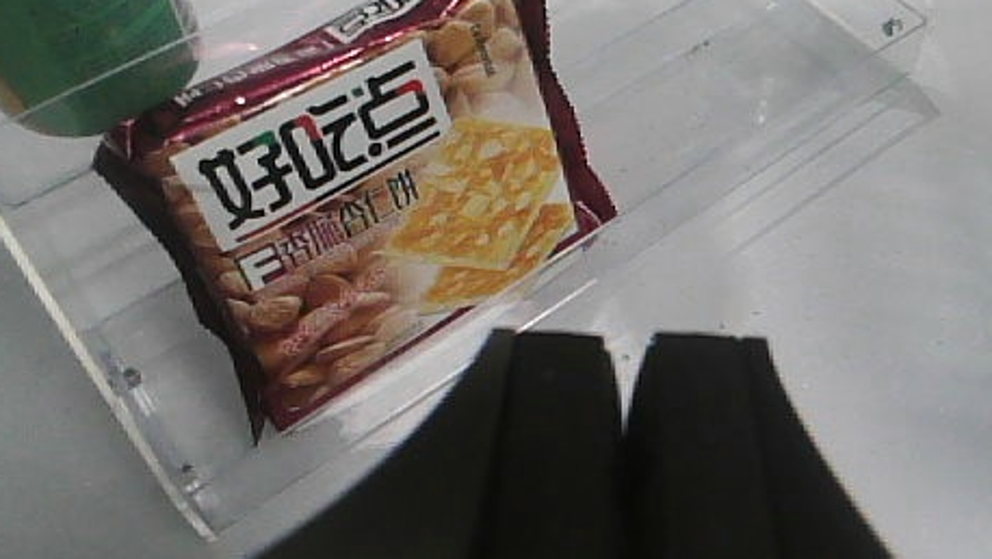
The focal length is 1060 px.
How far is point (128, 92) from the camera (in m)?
0.312
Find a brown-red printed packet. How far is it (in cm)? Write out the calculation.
Position in the image: (356, 185)
Opposite edges: (187, 286), (551, 66)
Size in the image = sqrt((551 - 187)^2 + (286 - 66)^2) = 425 px
Physical size ≈ 13.2 cm
Distance from the camera = focal length * physical size / size in the image = 1060 * 13.2 / 425 = 32.9 cm
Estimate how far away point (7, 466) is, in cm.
36.4
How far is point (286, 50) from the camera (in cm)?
31.8
